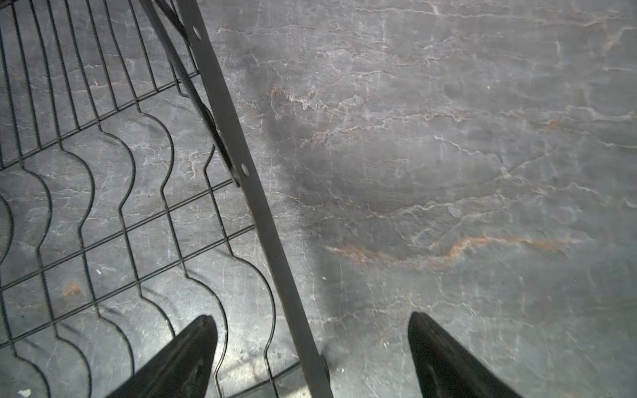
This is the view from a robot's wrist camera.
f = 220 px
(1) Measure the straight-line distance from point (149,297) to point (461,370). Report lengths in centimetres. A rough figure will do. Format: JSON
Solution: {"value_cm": 21}
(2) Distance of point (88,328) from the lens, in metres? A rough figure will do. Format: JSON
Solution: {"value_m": 0.18}
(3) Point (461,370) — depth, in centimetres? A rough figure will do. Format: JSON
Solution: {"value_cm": 6}
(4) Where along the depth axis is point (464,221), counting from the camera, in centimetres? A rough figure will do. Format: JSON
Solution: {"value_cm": 17}
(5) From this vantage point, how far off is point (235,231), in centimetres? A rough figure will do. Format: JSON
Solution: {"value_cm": 18}
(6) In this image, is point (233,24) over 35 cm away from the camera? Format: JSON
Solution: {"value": false}
